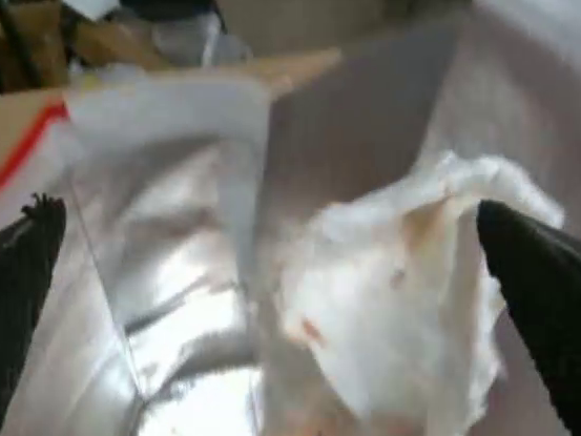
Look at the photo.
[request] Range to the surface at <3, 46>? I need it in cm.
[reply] 125.7
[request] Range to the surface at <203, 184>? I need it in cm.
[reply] 28.5
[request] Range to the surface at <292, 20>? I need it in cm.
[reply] 223.1
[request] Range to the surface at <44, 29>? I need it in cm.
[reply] 156.0
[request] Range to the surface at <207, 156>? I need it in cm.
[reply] 26.7
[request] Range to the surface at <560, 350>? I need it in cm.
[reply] 10.3
